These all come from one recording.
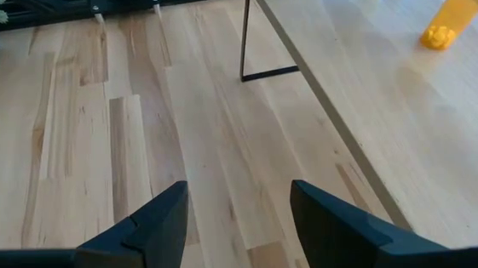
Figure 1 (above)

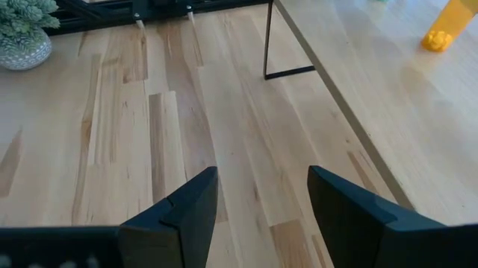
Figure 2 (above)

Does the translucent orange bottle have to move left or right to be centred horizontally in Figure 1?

left

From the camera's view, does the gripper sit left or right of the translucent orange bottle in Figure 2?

left

